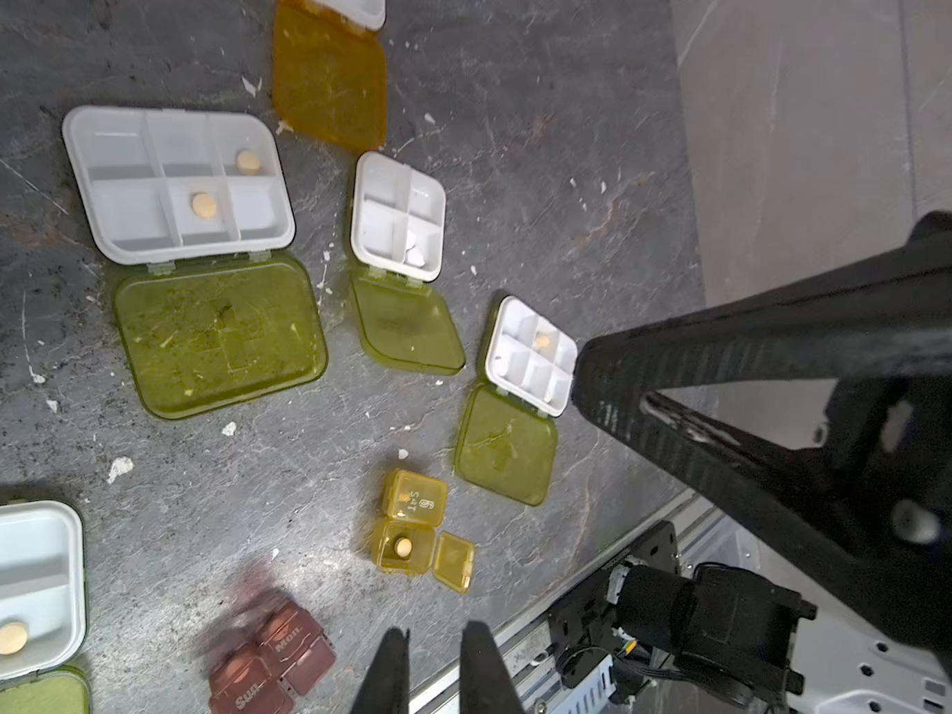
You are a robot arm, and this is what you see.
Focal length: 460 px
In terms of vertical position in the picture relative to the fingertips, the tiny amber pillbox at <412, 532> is further up.
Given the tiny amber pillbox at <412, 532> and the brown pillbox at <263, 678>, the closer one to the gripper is the brown pillbox.
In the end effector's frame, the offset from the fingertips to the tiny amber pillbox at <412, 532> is 1.4 cm to the left, 11.6 cm down and 16.2 cm forward.
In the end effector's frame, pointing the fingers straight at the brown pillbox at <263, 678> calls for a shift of 8.2 cm to the left and 12.5 cm down.
